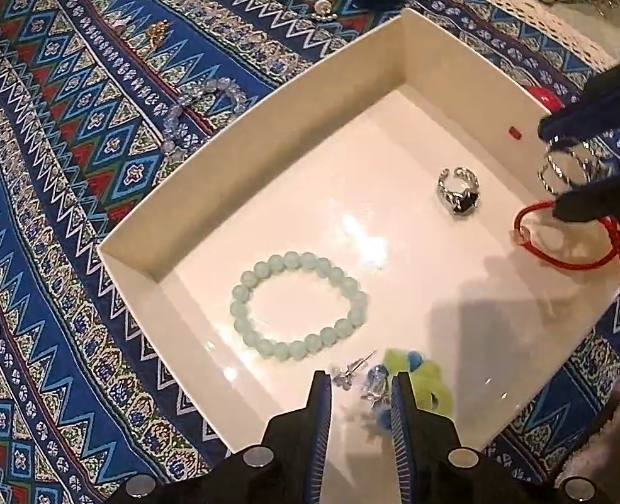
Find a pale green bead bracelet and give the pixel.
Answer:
(298,304)

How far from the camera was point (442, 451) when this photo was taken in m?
0.077

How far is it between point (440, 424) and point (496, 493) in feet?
0.093

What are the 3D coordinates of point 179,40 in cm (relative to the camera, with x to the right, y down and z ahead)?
(-10.8, -16.9, 26.5)

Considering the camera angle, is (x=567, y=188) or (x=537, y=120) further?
(x=537, y=120)

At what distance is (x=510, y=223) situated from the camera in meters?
0.189

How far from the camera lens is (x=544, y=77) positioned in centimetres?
21.3

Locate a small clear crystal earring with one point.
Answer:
(345, 377)

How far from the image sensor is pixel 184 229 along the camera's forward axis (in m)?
0.199

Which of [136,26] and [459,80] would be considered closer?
[459,80]

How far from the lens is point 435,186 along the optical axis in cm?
20.0

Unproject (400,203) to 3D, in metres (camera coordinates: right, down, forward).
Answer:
(0.047, -0.026, 0.200)

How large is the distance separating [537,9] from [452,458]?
33.5 centimetres

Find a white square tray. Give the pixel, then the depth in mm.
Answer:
[260,110], 174 mm

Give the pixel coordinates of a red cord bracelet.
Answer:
[569, 242]

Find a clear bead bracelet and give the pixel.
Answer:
(204, 107)

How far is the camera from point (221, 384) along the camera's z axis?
0.174m

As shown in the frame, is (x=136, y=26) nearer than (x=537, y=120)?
No

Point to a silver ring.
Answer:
(460, 191)

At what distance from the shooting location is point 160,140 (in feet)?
0.782

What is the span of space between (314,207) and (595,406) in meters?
0.195

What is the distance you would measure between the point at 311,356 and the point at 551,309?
0.419 feet

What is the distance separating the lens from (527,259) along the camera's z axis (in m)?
0.183
